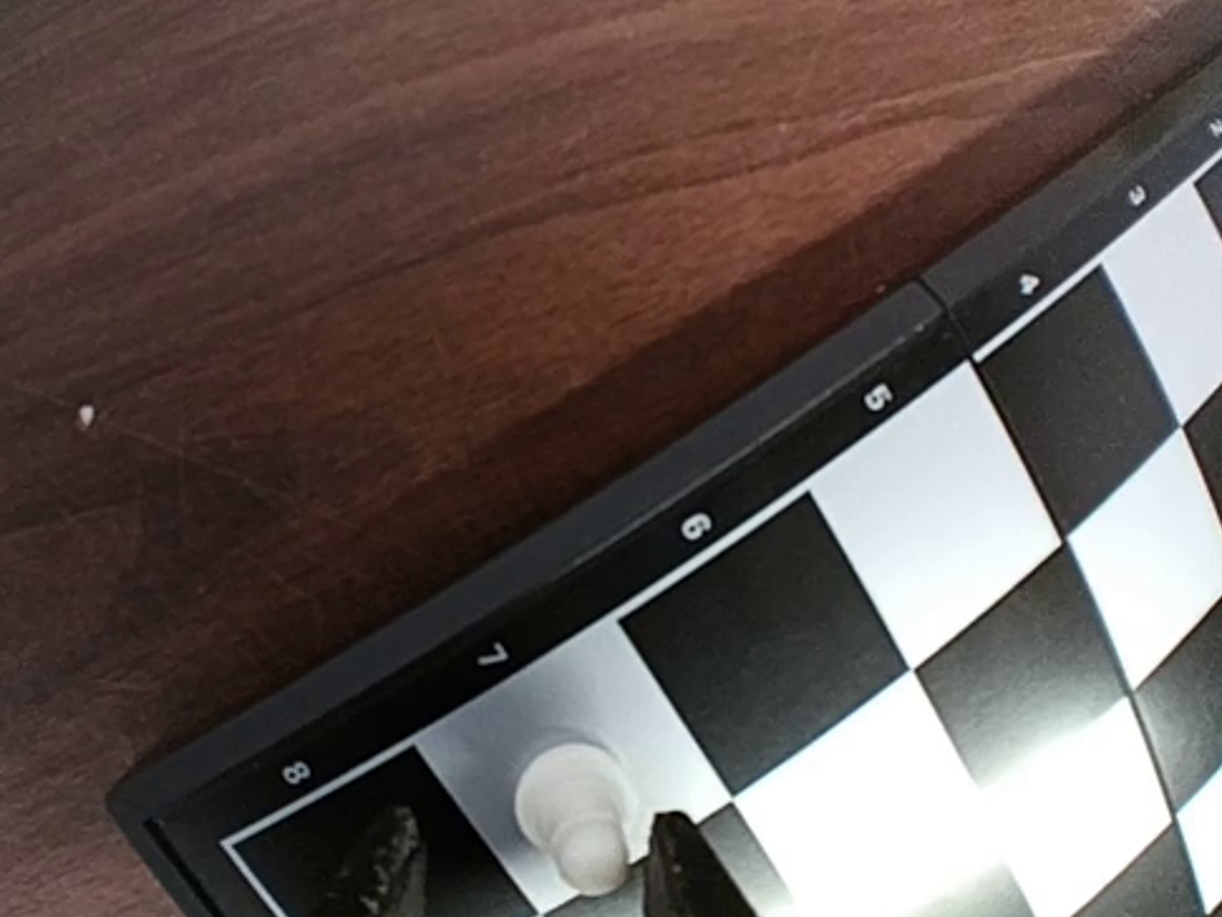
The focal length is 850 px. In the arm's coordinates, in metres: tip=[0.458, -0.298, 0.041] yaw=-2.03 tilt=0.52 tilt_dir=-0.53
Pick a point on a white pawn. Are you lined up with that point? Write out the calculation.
White pawn: at (565, 809)
Spot straight below the gripper: (532, 830)
Error right in the image ≈ 0.004 m
Error up in the image ≈ 0.002 m
Image right, in the arm's axes = (cos(yaw), sin(yaw)) = (cos(-2.03), sin(-2.03)) = (-0.443, -0.896)
Image up, in the arm's axes = (-sin(yaw), cos(yaw)) = (0.896, -0.443)
Move = error right · image right + error up · image up = 0.004 · (-0.443, -0.896) + 0.002 · (0.896, -0.443) = (0.000, -0.004) m
Goal = tip + move = (0.458, -0.298) + (0.000, -0.004) = (0.458, -0.302) m
Length of the move = √(0.000² + (-0.004)²) = 0.004 m
Lined up (within 0.02 m)? 0.004 < 0.02, so yes
